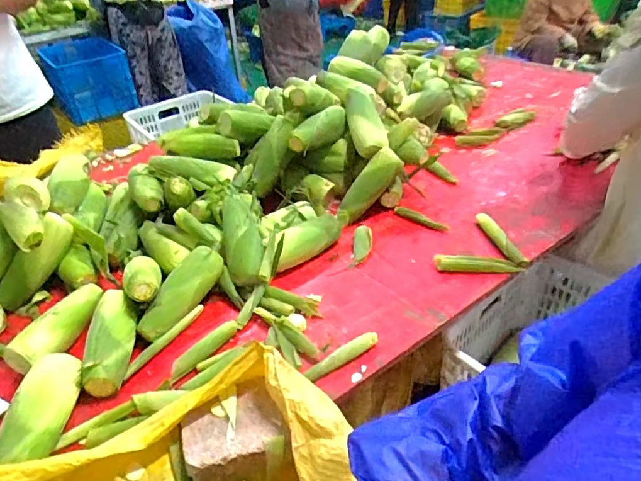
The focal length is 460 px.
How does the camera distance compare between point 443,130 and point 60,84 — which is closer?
point 443,130

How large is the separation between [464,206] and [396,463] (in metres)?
0.806

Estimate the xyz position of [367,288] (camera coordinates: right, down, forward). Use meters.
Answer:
(0.086, 0.088, 0.857)

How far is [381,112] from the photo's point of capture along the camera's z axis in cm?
119.7

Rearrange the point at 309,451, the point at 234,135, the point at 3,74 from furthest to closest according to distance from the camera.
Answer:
the point at 3,74, the point at 234,135, the point at 309,451

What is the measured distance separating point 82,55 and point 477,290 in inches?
97.45

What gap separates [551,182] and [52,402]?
1086mm

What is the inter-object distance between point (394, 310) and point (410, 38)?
155.2 centimetres

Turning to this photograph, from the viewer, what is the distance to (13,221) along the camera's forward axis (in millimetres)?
793

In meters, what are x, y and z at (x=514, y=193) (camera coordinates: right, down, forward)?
(0.447, -0.108, 1.077)

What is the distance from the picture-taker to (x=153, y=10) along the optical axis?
249.9 centimetres

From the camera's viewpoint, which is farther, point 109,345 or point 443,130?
point 443,130

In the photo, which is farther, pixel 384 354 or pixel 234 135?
pixel 234 135

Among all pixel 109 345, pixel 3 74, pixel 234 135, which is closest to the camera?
pixel 109 345

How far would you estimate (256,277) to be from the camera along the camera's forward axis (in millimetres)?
831

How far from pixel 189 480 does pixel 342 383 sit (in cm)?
24.9

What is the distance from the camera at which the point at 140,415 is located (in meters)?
0.642

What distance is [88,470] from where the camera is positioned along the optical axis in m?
0.574

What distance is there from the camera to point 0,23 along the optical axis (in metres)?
1.351

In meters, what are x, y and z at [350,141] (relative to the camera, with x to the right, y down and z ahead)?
(0.071, -0.233, 1.083)

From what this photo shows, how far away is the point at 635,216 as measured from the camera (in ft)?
3.061

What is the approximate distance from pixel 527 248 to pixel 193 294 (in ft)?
2.164

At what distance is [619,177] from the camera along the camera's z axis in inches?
36.67
